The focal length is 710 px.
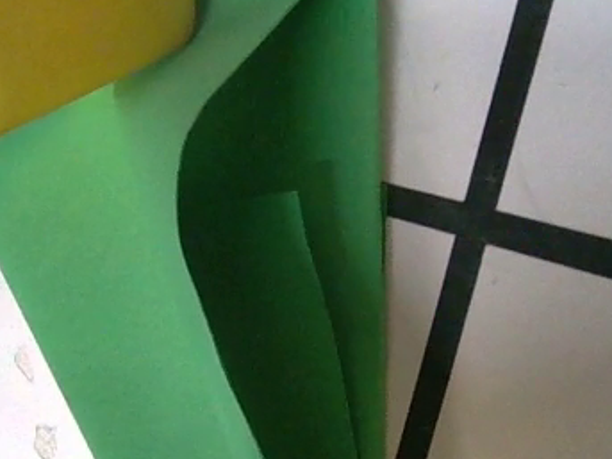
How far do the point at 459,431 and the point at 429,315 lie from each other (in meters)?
0.014

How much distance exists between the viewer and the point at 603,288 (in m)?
0.075

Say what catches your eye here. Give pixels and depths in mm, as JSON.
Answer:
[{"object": "folded layers", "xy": [264, 295], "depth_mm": 93}]

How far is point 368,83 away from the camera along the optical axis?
8.9 centimetres

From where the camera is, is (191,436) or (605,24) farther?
(191,436)

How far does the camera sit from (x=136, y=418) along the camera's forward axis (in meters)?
0.115

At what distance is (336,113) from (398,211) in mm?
15

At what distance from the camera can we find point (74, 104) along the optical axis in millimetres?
125

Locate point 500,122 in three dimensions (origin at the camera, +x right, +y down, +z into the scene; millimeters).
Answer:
(22, -12, 82)

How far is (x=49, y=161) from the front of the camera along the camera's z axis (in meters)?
0.129

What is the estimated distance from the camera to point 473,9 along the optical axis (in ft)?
0.275

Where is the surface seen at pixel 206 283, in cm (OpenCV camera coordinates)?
(-1.4, 0.7, 9.6)

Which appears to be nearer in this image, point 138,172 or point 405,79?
point 405,79

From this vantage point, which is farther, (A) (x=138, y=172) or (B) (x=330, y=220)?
(A) (x=138, y=172)

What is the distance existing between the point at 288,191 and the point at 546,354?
0.121 feet

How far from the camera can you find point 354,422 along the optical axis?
0.089m

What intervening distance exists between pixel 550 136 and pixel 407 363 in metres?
0.031

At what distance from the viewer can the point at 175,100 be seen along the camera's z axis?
4.19 inches
